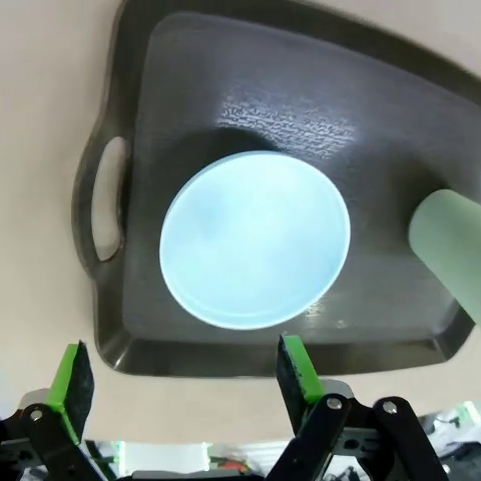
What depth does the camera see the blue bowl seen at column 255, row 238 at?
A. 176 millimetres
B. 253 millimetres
B. 253 millimetres
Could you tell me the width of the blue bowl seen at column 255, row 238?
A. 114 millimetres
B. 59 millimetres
A. 114 millimetres
